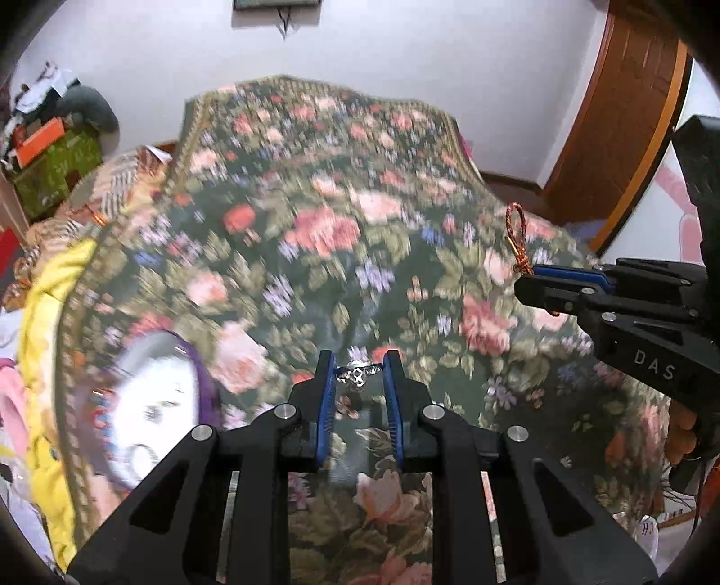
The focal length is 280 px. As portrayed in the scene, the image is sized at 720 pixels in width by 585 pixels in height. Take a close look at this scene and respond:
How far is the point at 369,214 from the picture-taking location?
0.844 feet

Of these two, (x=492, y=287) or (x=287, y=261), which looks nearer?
(x=287, y=261)

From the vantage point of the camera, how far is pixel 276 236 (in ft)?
0.71

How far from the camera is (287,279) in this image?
20.4 cm

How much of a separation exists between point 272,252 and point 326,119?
518 mm

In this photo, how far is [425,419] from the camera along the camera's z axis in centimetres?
7.4

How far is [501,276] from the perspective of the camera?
244mm

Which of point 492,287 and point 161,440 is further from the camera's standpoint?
point 492,287

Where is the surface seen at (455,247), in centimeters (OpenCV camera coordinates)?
(8.9, -4.0, 24.6)

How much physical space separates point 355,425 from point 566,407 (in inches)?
6.25

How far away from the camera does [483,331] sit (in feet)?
0.71

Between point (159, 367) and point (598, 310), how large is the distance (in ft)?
0.77

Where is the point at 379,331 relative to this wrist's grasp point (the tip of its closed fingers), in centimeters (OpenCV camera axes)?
(1.3, -0.5, 6.7)

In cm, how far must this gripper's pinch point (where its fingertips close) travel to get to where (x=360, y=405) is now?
4.7

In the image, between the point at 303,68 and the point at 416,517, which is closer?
the point at 416,517

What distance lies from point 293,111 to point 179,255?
0.53m

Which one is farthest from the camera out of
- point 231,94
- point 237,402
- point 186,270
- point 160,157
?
point 160,157

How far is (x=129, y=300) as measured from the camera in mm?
167

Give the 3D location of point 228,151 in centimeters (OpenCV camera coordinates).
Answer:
(-24.2, -25.3, 41.8)

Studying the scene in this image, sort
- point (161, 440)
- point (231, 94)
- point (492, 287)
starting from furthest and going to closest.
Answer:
point (231, 94), point (492, 287), point (161, 440)

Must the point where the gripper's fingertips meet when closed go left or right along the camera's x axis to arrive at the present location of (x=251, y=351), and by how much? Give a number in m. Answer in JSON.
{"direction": "left", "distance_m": 0.071}

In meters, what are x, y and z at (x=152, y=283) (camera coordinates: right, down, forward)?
(-0.174, -0.005, 0.183)

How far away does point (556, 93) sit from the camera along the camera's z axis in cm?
122.4

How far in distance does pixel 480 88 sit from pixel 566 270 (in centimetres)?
174.1

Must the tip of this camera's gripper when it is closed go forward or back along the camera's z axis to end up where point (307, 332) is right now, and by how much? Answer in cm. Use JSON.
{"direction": "forward", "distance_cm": 5.8}

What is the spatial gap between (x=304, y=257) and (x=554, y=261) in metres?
0.24

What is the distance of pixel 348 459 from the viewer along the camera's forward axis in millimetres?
138
